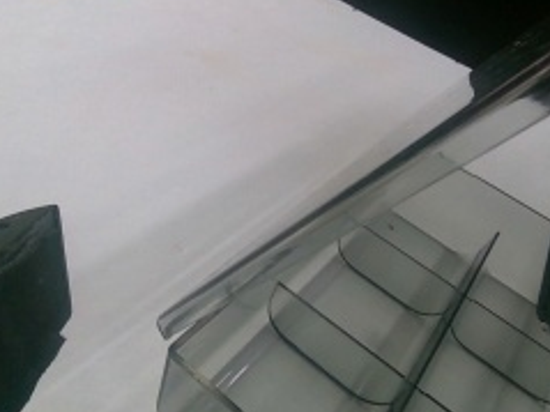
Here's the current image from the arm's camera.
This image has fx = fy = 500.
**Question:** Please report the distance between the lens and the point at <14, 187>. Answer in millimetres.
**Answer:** 219 mm

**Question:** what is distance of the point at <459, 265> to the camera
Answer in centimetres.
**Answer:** 27.0 cm

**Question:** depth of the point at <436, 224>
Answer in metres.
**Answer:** 0.293 m

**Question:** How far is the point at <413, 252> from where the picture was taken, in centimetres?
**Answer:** 26.7 cm

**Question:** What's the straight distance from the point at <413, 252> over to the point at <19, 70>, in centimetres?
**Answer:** 24.8 cm

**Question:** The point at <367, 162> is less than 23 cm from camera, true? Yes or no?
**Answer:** No

